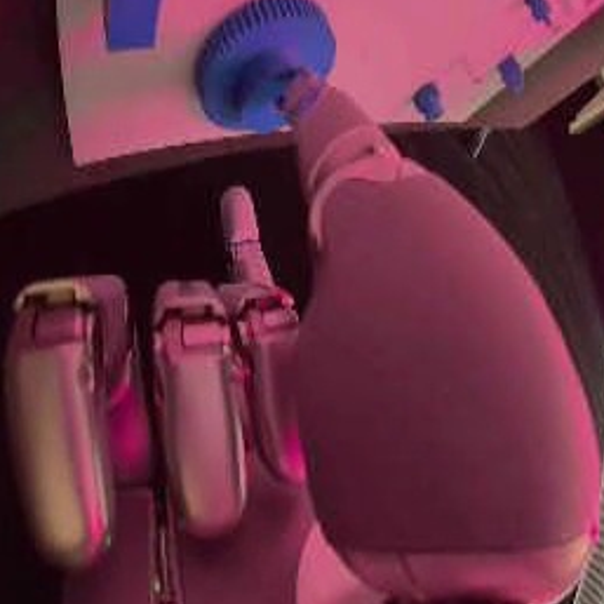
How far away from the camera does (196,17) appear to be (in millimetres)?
84

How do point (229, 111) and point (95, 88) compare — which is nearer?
point (95, 88)

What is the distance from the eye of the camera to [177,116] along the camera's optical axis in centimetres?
12.5

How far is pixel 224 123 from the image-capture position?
0.408 feet

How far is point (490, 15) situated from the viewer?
141 millimetres

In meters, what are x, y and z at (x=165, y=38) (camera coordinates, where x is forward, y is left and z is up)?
(0.086, 0.048, 0.069)

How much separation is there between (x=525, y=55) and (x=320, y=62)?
0.25m

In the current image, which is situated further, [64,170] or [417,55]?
[417,55]

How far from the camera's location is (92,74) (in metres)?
0.08

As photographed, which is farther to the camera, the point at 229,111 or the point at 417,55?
the point at 417,55

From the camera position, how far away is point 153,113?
0.12 metres

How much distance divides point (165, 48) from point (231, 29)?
0.079ft

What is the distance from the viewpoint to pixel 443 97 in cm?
23.9

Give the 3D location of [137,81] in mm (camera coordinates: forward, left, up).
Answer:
(97, 63, 63)

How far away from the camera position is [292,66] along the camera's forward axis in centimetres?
10.6

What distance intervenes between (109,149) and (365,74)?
0.14 metres

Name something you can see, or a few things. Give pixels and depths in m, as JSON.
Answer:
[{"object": "blue gear", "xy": [264, 59], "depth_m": 0.100}]

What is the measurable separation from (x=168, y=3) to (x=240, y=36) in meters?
0.03
